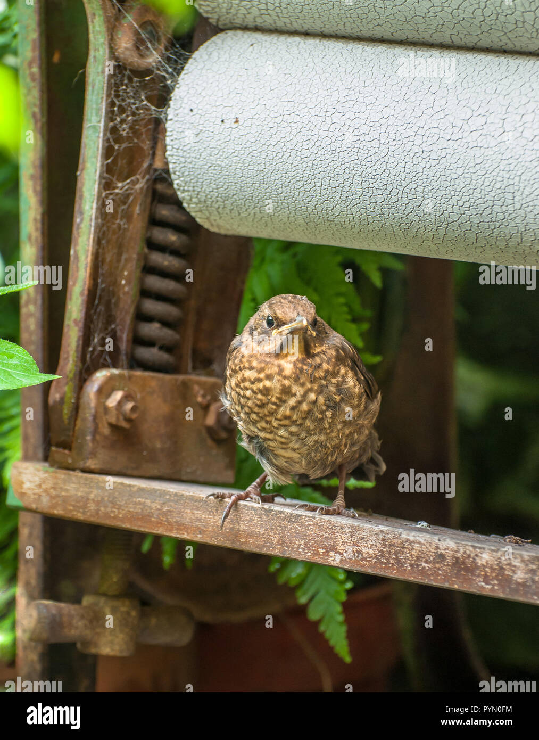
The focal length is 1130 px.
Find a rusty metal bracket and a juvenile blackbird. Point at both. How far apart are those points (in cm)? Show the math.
Rusty metal bracket: at (149, 428), depth ≈ 77.4 cm
Juvenile blackbird: at (301, 402), depth ≈ 70.2 cm
Gap across the image ≈ 10.4 cm
Depth gap = 77.4 − 70.2 = 7.2 cm
Distance = √(gap across the image² + depth gap²) = √(10.4² + 7.2²) = 12.6 cm
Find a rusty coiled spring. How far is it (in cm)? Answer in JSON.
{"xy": [163, 281], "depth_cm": 78.7}
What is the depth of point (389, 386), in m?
0.935
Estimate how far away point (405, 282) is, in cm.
93.6
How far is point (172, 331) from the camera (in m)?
0.801
